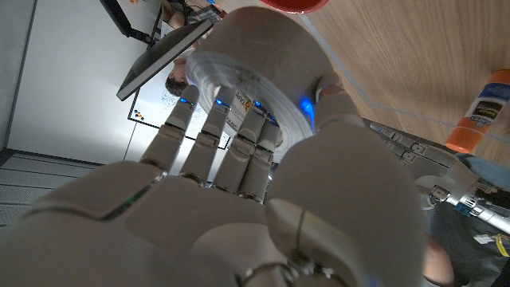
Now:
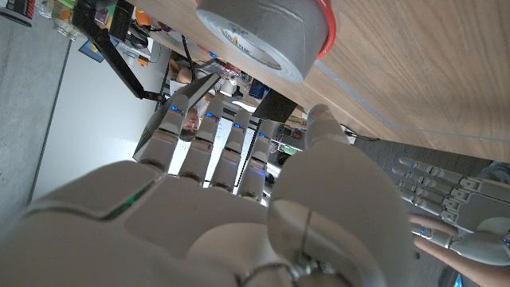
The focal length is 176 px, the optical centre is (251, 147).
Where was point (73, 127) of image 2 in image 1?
[53, 60]
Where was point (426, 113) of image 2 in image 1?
[399, 91]
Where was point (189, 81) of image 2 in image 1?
[180, 26]
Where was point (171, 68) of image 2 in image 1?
[164, 11]
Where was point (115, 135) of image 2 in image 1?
[101, 77]
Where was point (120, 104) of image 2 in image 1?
[106, 43]
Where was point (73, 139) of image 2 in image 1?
[54, 74]
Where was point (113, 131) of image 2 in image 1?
[98, 73]
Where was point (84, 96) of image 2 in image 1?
[64, 26]
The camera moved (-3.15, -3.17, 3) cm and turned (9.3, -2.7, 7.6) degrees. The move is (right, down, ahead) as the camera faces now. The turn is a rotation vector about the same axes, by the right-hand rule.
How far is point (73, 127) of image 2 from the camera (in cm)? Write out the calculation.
Match in image 1: (53, 60)
Lens distortion: small, but non-square pixels can throw off triangulation
Depth ≈ 167.5 cm
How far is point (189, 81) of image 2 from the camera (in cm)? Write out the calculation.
Match in image 1: (180, 26)
Lens distortion: small, but non-square pixels can throw off triangulation
Depth ≈ 144.5 cm
